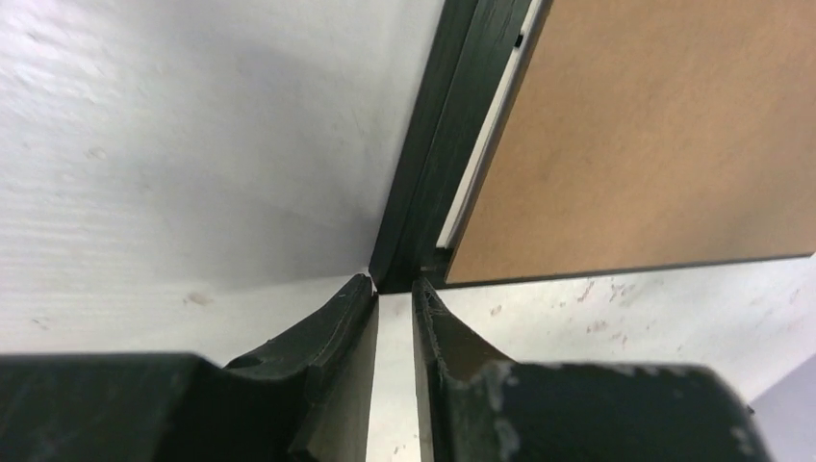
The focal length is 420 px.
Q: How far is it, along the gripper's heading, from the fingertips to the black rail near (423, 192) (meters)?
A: 0.015 m
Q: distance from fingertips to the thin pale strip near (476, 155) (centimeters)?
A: 5.3 cm
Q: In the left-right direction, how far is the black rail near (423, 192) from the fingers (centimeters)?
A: 1.1 cm to the right
